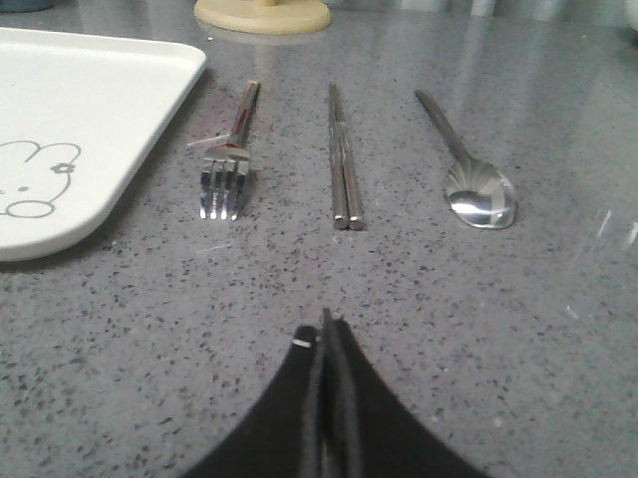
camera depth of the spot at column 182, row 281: 19.5 centimetres.
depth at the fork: 24.6 centimetres.
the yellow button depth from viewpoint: Yellow button not found.
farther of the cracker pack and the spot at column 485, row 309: Not in this picture.
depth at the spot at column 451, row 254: 22.2 centimetres.
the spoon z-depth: 28.1 centimetres.
